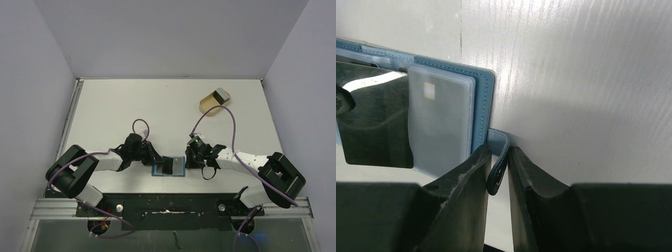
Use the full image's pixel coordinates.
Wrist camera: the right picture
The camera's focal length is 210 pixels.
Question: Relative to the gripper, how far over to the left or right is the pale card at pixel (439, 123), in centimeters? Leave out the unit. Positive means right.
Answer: -4.4

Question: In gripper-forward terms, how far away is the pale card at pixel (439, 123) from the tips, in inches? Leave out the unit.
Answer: 0.6

